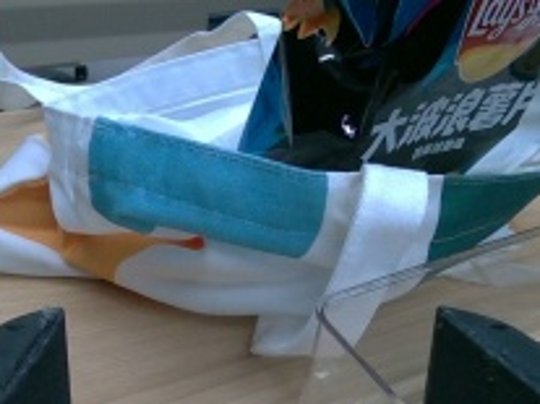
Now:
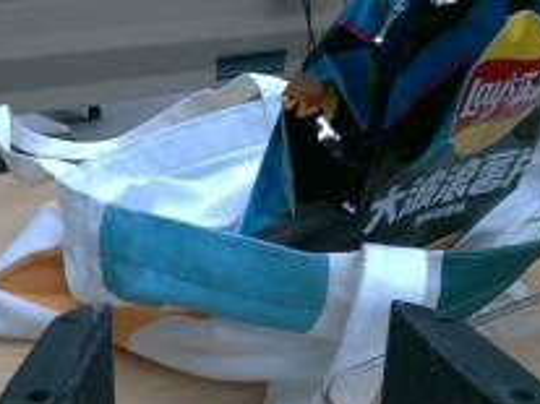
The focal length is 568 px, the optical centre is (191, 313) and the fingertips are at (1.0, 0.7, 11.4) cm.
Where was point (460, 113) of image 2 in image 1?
[468, 32]
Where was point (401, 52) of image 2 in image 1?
out of view
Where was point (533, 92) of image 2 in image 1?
out of view
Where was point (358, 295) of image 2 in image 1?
[357, 215]
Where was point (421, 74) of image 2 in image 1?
out of view
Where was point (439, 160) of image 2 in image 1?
[443, 84]
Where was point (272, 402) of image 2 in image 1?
[262, 336]
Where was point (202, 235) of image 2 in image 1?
[197, 151]
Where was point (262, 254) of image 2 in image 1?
[258, 170]
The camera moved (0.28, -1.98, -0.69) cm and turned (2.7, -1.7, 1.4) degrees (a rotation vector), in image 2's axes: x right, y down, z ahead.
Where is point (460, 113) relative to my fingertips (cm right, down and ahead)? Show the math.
In image 1: (468, 32)
Lens distortion: small
Corrected for the turn = (468, 32) rotated by (-2.7, 1.7, -1.4) degrees = (476, 54)
Shift in y = 54 - 113 = -59 px
Pixels from centre = 54 - 313 = -259 px
Depth = (focal length × move down - pixels from centre × move ahead) / shift = (568 × (-1.98) - (-259) × (-0.69)) / (-59) = (-1124.64 - 178.71) / (-59) = -1303.35 / (-59) = 22.1 cm
Right of the camera = (x - centre x) × depth / focal length = (460 - 191) × 22.1 / 568 = 10.5 cm
Down from the camera = (y - centre y) × depth / focal length = (113 - 313) × 22.1 / 568 = -7.8 cm
From the fingertips = (right, down, depth) - fingertips = (10.5, -7.8, 22.1) - (1.0, 0.7, 11.4) = (9.5, -8.5, 10.7) cm
Between the fingers? no
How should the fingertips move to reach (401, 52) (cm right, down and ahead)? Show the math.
In image 1: out of view, so can't triangulate
Depth ≈ 19.8 cm
Right of the camera = (x - centre x) × depth / focal length = (401 - 191) × 19.8 / 568 = 7.3 cm
Down from the camera = (y - centre y) × depth / focal length = (52 - 313) × 19.8 / 568 = -9.1 cm
From the fingertips = (right, down, depth) - fingertips = (7.3, -9.1, 19.8) - (1.0, 0.7, 11.4) = (6.3, -9.8, 8.4) cm
Between the fingers? no
